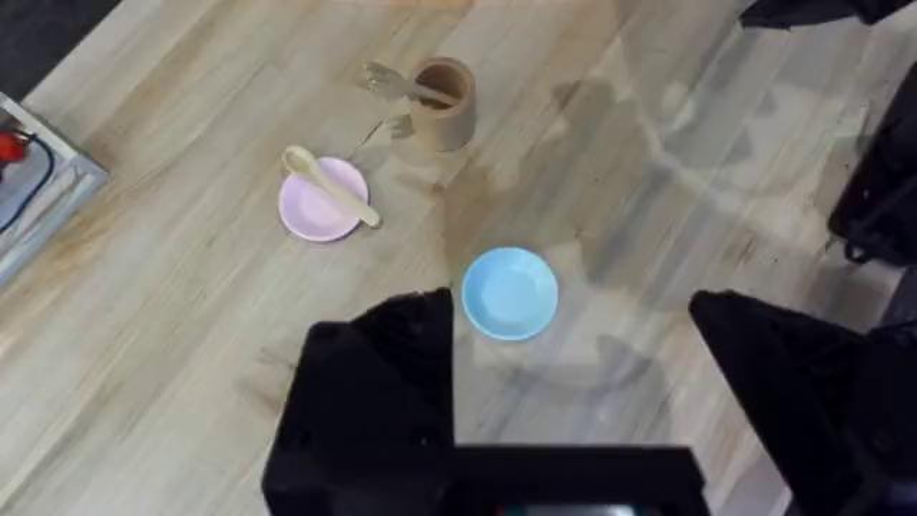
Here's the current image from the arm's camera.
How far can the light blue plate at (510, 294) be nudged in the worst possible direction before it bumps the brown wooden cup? 3.9 inches
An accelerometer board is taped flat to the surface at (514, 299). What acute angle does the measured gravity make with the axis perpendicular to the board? 1°
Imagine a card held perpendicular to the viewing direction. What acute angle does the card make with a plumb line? 73°
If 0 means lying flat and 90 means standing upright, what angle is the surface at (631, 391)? 0°
